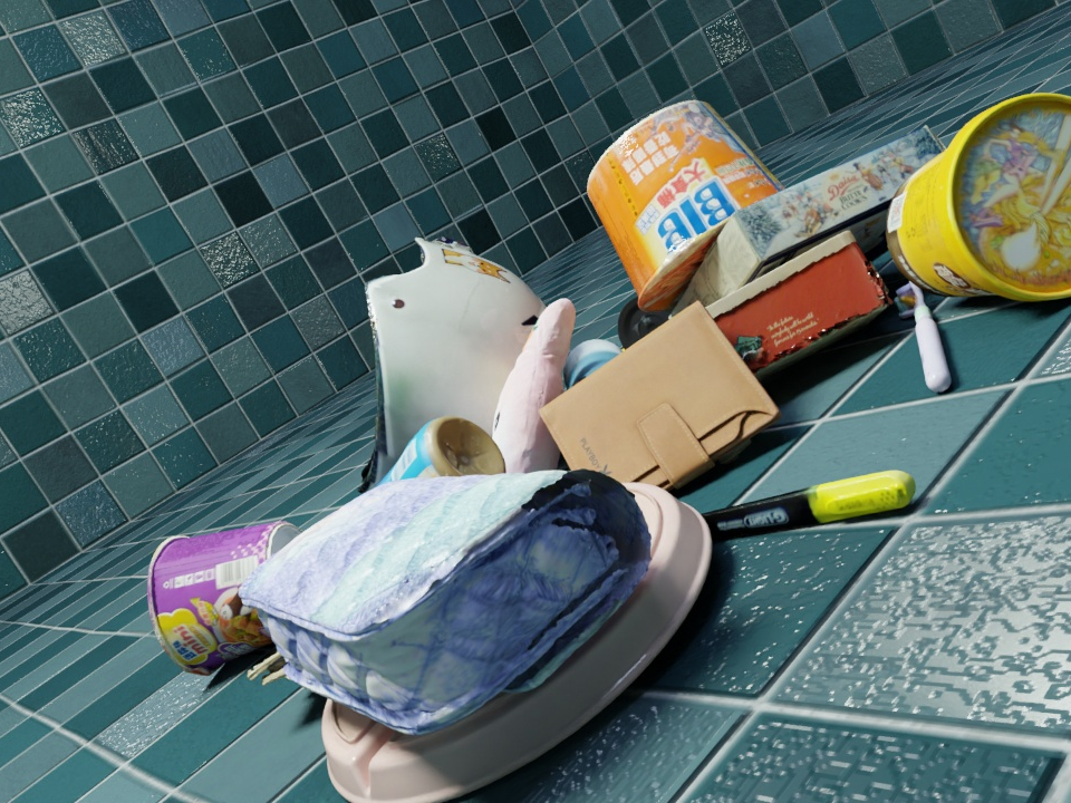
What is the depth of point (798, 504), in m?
0.492
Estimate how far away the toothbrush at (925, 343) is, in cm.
64.4
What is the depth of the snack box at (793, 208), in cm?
80.9
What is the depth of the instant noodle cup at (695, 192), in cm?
81.9
